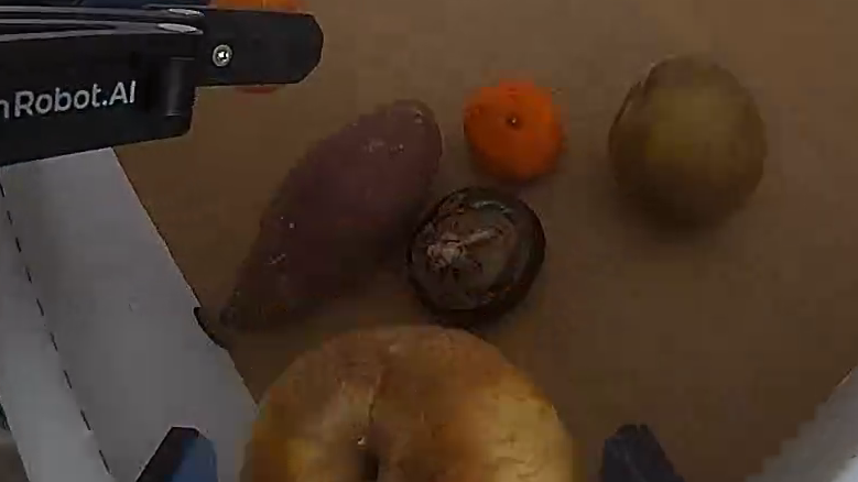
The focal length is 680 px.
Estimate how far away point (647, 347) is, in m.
0.196
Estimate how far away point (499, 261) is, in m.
0.191
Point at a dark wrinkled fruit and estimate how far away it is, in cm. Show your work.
Pixel: (475, 256)
Opposite edges: (418, 229), (531, 286)
Apparent size = √((531 − 418)² + (286 − 229)²) = 127 px
True size ≈ 3.7 cm
Distance from the camera = focal length × true size / apparent size = 680 × 3.7 / 127 = 19.8 cm
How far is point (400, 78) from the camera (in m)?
0.251
